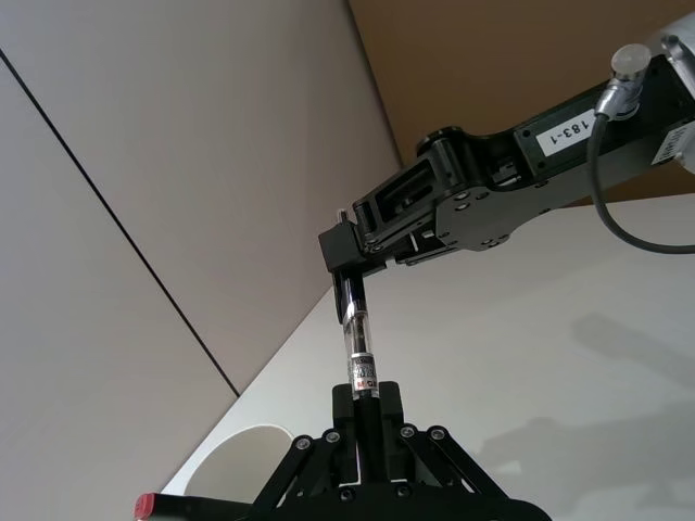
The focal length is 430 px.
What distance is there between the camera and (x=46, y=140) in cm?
39.8

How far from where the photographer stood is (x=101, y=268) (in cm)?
43.2

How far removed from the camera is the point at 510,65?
677 millimetres

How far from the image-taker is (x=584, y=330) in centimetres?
44.0

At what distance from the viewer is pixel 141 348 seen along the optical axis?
46.2 cm

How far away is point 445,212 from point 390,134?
774mm

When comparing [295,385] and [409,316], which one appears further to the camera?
[409,316]

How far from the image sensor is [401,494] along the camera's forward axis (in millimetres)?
124

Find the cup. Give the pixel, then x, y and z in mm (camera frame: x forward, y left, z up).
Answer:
[234, 461], at (332, 90, -162)

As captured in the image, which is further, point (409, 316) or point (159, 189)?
point (409, 316)

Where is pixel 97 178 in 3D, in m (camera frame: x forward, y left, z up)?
(0.433, 0.257, 0.077)

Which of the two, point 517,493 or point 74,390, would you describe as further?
point 74,390

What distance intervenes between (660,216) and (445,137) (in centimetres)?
55.7

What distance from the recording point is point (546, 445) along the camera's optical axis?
351 mm

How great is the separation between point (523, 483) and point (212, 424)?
36.4cm

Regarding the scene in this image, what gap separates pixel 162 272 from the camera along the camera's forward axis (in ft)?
1.591

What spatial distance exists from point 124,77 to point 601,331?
568mm

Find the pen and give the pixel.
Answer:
(357, 342)

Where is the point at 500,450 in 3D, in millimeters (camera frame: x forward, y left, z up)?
(362, -128, -168)
